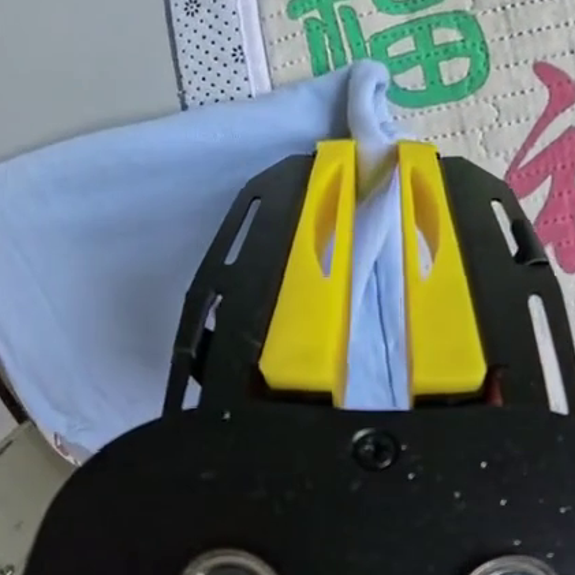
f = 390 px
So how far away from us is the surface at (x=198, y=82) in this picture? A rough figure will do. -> 0.23 meters
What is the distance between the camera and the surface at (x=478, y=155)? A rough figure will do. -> 0.19 meters
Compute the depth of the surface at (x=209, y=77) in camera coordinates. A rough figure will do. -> 0.23 meters
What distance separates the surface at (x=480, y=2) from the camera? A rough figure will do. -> 0.15 meters
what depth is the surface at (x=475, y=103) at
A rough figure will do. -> 0.18 meters
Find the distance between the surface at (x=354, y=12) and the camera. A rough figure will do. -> 0.18 meters
